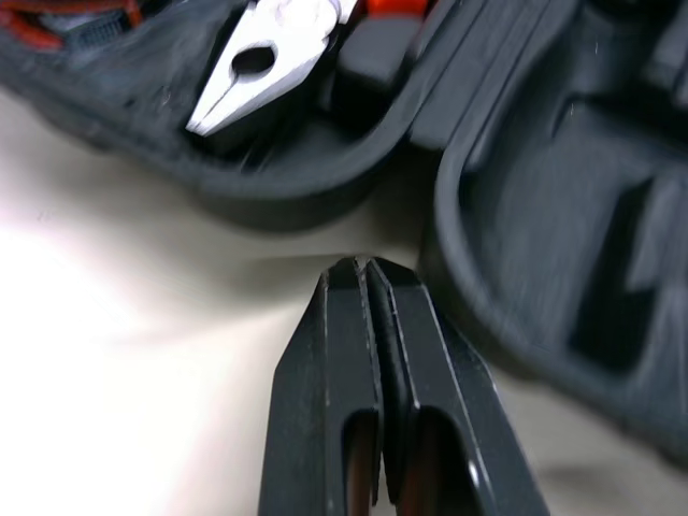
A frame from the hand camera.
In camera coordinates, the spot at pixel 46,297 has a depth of 100 mm.
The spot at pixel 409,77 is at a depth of 94 mm.
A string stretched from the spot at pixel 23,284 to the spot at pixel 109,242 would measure 23 mm.
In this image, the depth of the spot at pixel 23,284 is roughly 101 mm.
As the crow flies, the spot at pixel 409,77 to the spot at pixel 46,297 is 99 mm.
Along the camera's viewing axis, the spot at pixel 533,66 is 97 mm out.
